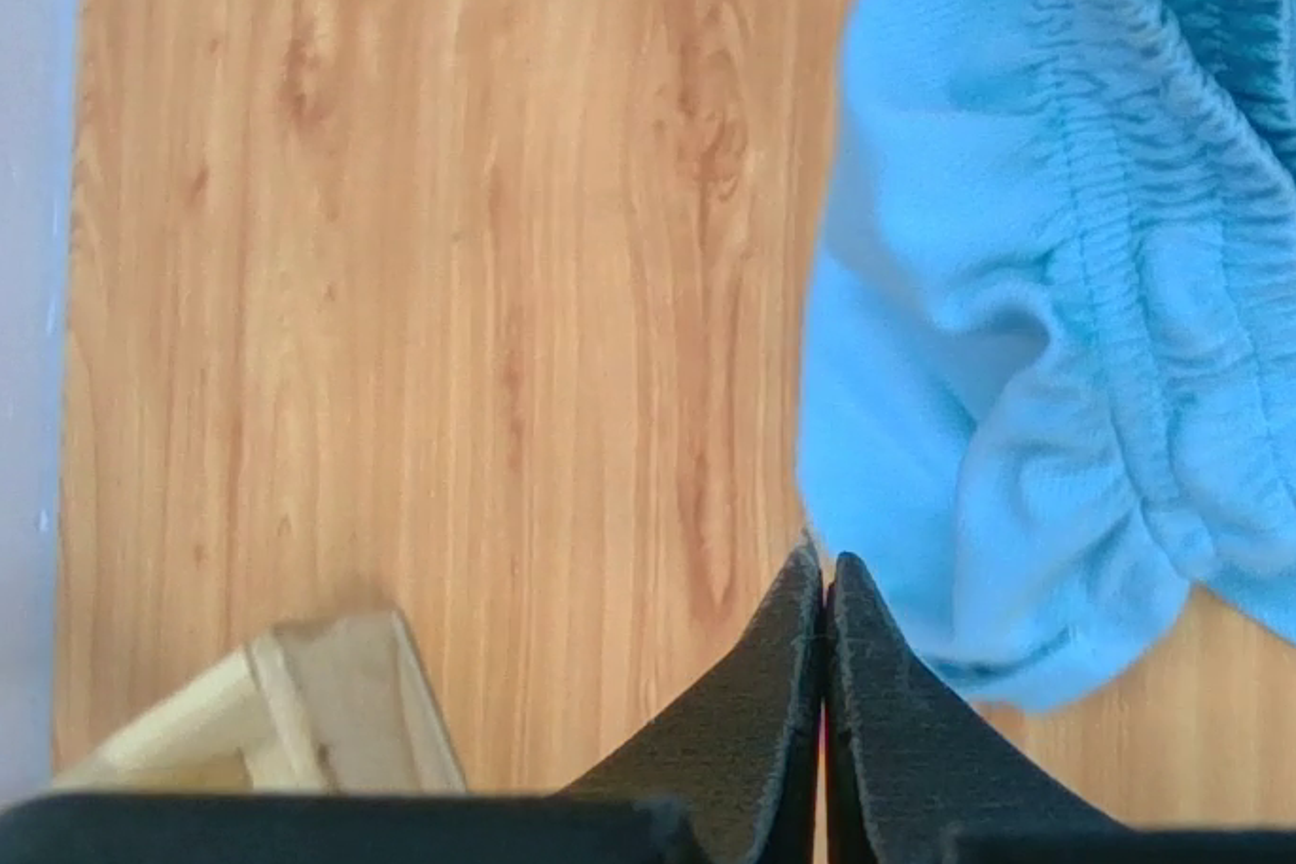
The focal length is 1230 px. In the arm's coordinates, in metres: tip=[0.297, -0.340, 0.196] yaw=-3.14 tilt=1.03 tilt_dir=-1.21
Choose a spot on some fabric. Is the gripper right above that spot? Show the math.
Fabric: pixel (1196, 352)
Spot straight below the gripper: (1118, 557)
Error right in the picture ~ 0.024 m
Error up in the picture ~ 0.038 m
Picture right, in the arm's axes = (cos(yaw), sin(yaw)) = (cos(-3.14), sin(-3.14)) = (-1.000, -0.002)
Picture up, in the arm's axes = (-sin(yaw), cos(yaw)) = (0.002, -1.000)
Move = error right * picture right + error up * picture up = 0.024 * (-1.000, -0.002) + 0.038 * (0.002, -1.000) = (-0.024, -0.038) m
Goal = tip + move = (0.297, -0.340) + (-0.024, -0.038) = (0.273, -0.378) m
Distance to move = sqrt((-0.024)**2 + (-0.038)**2) = 0.045 m
Lined up (within 0.02 m)? 0.045 >= 0.02, so no
